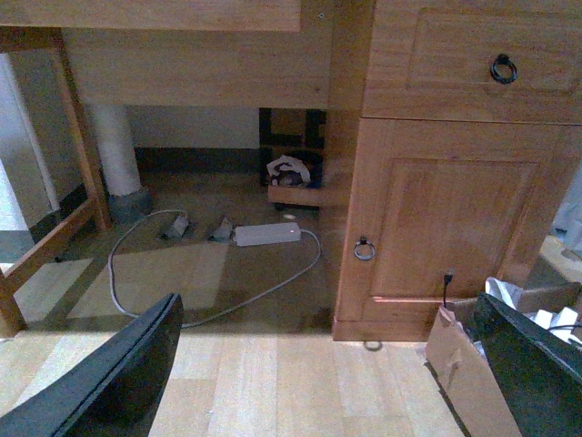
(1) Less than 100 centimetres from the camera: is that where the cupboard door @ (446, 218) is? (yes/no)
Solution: Yes.
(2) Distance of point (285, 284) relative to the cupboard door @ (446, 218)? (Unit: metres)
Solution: 0.474 metres.
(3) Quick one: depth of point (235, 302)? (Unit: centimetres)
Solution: 94.5 centimetres.
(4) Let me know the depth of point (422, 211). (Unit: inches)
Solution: 26.7 inches.
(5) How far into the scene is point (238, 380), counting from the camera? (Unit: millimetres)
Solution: 742 millimetres.
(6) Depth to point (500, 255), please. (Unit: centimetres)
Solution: 72.9 centimetres.
